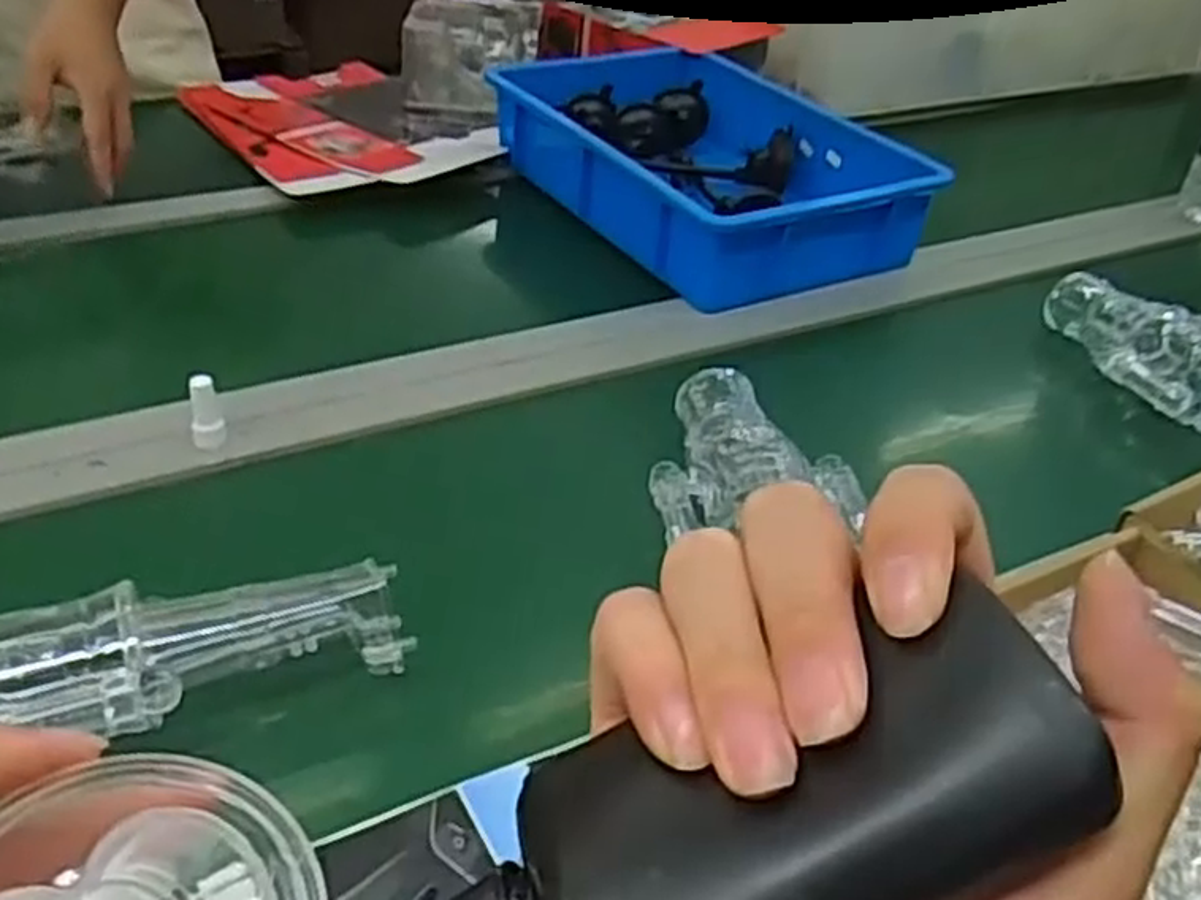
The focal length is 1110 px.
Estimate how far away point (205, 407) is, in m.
0.714
